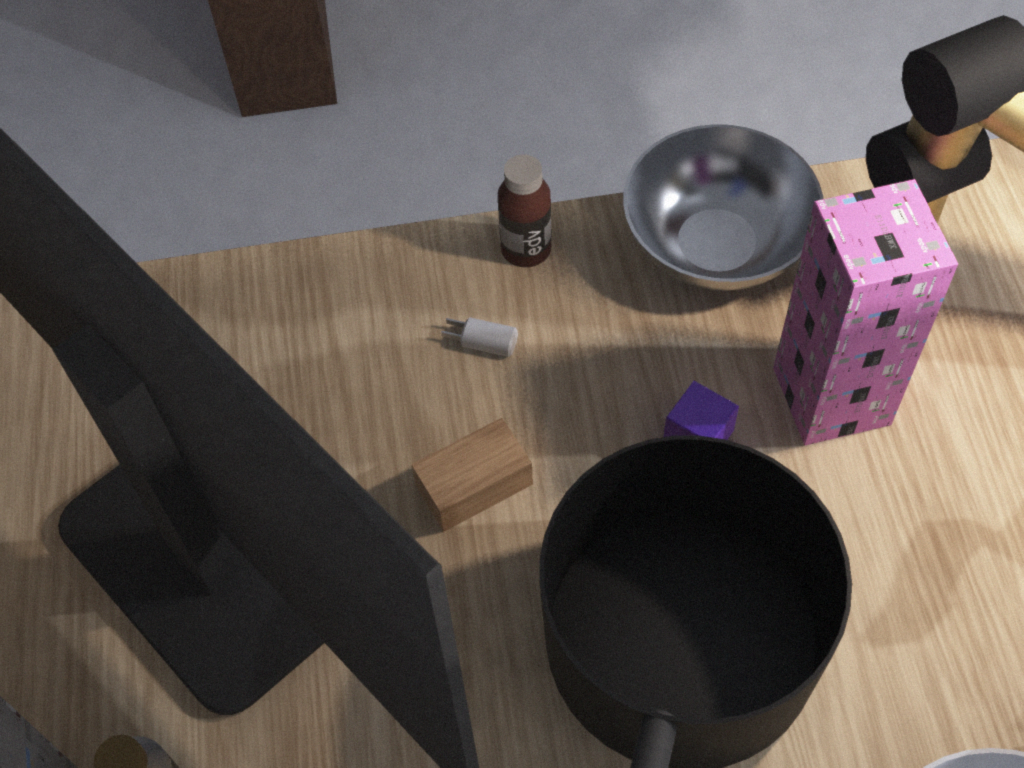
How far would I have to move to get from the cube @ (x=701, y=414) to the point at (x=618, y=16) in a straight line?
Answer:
163.5 cm.
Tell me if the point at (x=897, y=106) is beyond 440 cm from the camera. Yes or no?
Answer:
No.
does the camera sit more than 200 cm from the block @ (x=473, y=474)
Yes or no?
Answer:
No.
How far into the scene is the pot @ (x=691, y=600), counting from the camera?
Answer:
99.6 cm.
